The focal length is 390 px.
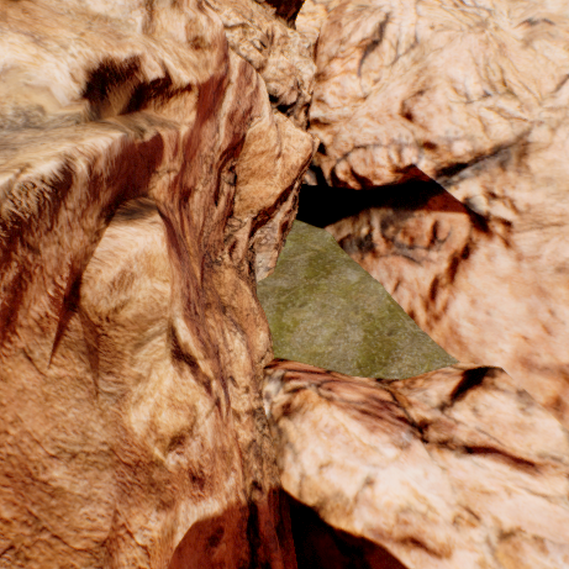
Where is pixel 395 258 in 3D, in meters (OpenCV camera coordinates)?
(3.97, -0.99, 14.82)

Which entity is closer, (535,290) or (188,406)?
(188,406)

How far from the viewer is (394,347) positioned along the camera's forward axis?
13290 millimetres

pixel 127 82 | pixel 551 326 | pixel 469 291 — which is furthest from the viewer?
pixel 469 291

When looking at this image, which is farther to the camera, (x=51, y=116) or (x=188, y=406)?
(x=188, y=406)

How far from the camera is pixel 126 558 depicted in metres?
3.06

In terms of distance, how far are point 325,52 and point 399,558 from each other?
49.5ft

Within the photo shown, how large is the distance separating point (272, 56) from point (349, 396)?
33.9ft

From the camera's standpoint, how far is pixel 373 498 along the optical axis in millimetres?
8526

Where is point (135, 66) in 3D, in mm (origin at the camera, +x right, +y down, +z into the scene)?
(-2163, -3152, 5361)

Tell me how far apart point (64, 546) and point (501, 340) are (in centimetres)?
1204

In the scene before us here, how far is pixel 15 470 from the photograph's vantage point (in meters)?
2.48

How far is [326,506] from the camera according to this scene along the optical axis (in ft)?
28.2

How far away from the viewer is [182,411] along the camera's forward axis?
484 centimetres

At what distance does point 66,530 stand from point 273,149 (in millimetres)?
10560

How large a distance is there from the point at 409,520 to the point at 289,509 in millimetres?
2398

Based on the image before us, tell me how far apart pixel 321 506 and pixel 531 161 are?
10.4 m

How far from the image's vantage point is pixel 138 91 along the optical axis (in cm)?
545

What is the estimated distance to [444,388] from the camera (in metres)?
11.6

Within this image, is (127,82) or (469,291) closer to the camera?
(127,82)

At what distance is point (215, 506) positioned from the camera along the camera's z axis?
17.2 ft

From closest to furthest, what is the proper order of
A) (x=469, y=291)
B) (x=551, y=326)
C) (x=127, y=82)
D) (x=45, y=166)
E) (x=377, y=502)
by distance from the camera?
(x=45, y=166) → (x=127, y=82) → (x=377, y=502) → (x=551, y=326) → (x=469, y=291)

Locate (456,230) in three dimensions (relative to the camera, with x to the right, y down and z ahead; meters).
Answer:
(5.26, -1.73, 12.78)
